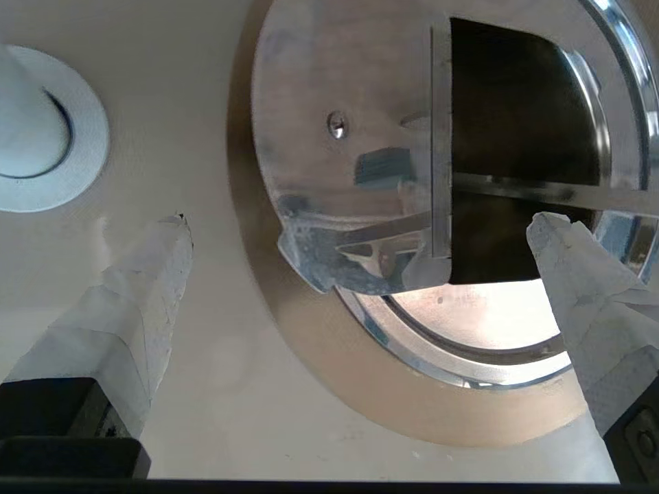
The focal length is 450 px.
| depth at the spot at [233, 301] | 18.9 cm |
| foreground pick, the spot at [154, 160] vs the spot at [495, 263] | the spot at [154, 160] |
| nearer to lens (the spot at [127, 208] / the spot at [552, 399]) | the spot at [127, 208] |
